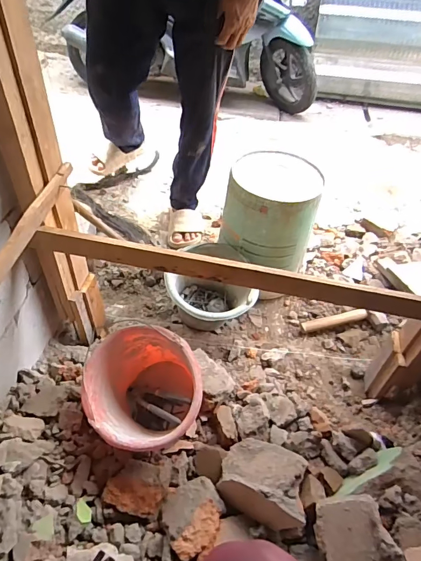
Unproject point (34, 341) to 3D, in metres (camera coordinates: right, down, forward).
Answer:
(-0.446, 0.154, 1.003)

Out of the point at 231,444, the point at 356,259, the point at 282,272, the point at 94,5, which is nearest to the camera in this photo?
the point at 282,272

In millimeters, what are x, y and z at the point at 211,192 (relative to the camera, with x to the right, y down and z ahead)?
(4, -388, 1744)

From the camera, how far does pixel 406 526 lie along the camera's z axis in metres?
0.711

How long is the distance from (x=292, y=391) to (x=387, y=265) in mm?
639

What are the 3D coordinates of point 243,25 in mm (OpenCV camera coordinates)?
(82, -647, 1002)

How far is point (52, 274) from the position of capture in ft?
3.034

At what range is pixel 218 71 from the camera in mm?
1134

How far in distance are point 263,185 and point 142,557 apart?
903 millimetres

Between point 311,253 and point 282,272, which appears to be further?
point 311,253

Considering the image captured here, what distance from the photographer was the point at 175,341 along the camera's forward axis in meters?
0.804

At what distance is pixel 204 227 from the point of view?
1545 millimetres

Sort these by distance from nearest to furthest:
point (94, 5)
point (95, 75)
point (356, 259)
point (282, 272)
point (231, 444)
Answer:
point (282, 272) < point (231, 444) < point (94, 5) < point (95, 75) < point (356, 259)

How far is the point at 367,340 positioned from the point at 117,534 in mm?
849

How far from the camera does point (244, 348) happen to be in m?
1.093

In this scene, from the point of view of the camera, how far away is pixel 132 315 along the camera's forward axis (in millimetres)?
1229

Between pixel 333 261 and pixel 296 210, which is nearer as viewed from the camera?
pixel 296 210

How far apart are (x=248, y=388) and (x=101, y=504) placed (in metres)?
0.434

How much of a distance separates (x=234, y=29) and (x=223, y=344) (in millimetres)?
836

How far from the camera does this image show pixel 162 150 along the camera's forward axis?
75.27 inches

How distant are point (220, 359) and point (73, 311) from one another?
41.4cm

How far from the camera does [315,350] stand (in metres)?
1.170

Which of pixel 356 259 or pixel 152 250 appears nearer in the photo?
pixel 152 250
